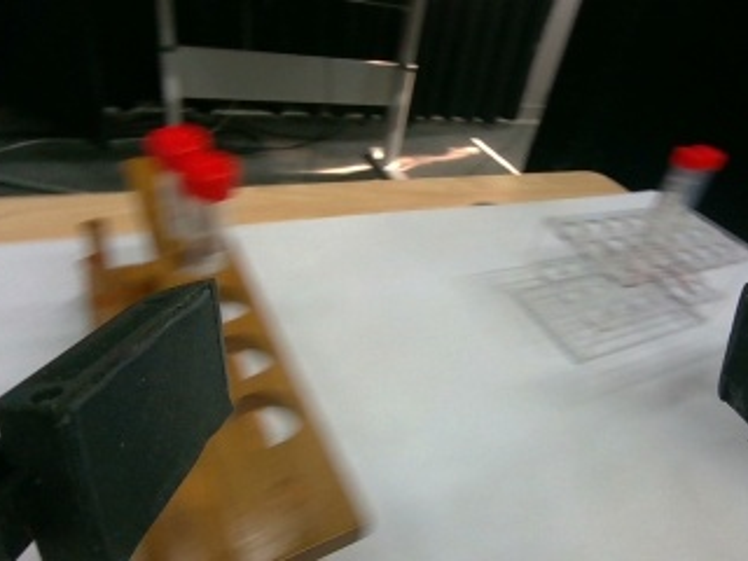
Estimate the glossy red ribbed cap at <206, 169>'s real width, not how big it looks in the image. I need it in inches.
0.8
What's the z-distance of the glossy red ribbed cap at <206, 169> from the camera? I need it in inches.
7.5
